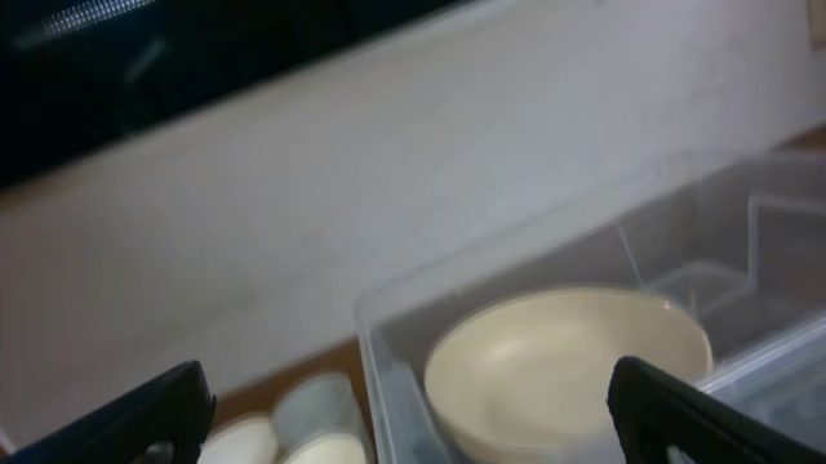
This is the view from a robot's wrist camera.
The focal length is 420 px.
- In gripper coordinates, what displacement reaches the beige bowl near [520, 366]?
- right 9.8 cm, then down 20.8 cm, then forward 22.1 cm
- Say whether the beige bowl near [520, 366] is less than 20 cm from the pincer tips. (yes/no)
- no
